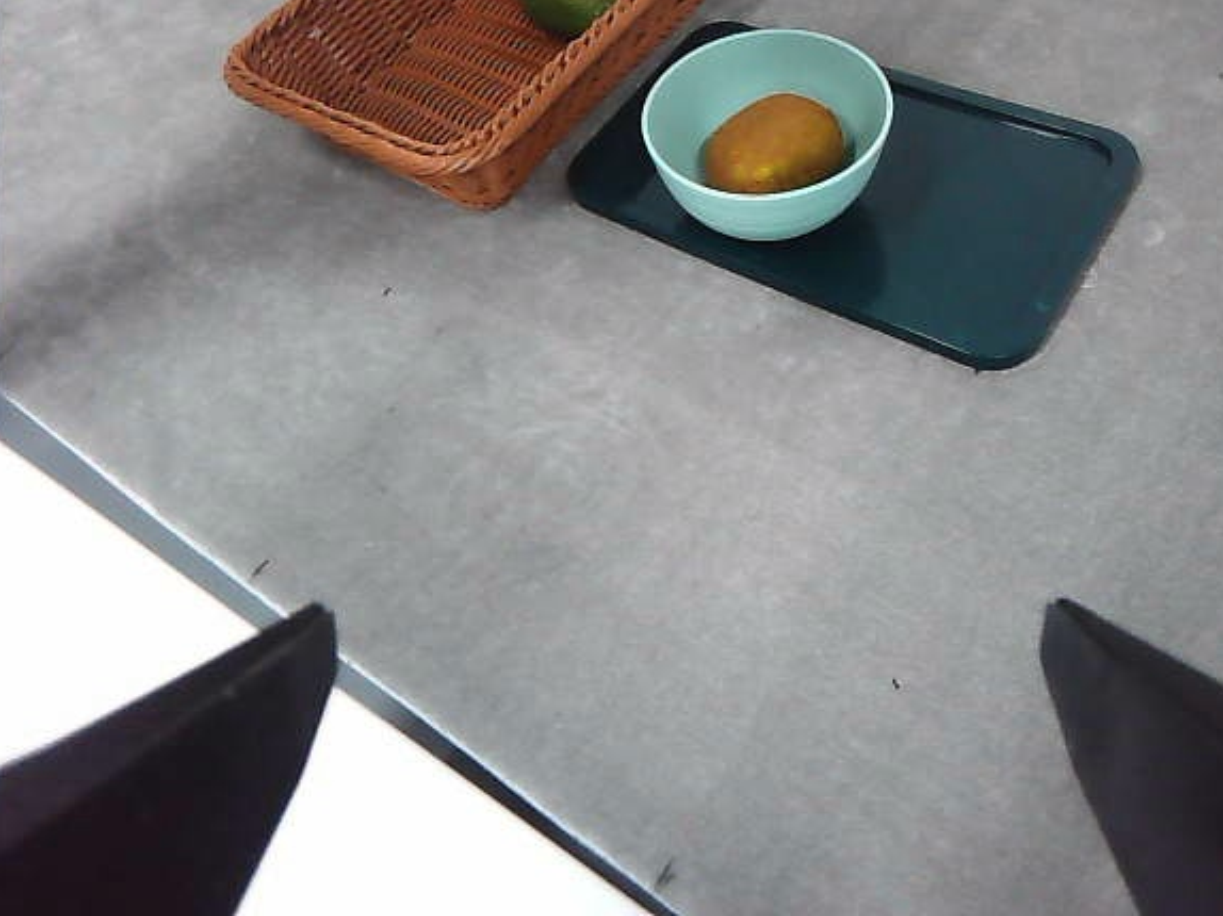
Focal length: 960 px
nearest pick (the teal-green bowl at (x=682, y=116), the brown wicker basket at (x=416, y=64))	teal-green bowl
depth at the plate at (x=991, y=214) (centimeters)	48
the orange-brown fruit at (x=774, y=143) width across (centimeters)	7
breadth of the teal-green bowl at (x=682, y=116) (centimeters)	12
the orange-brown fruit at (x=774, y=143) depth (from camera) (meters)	0.46
